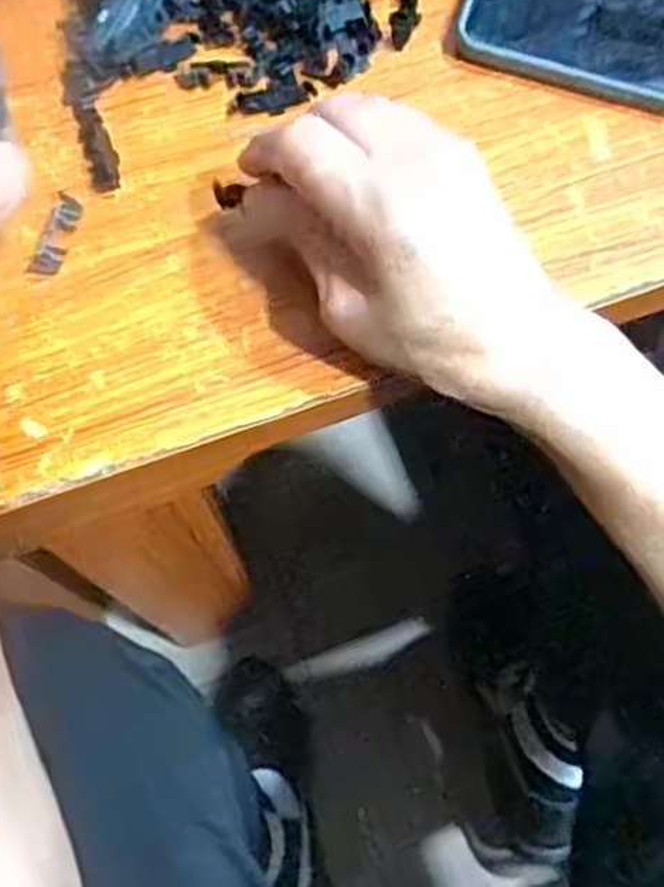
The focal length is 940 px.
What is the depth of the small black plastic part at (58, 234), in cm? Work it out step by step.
Edge pixels: (73, 196), (39, 277)
Actual span ~ 3.4 cm
Apparent span = sqrt((73 - 39)**2 + (277 - 196)**2) = 88 px
Depth = focal length * actual span / apparent span = 940 * 3.4 / 88 = 36.3 cm
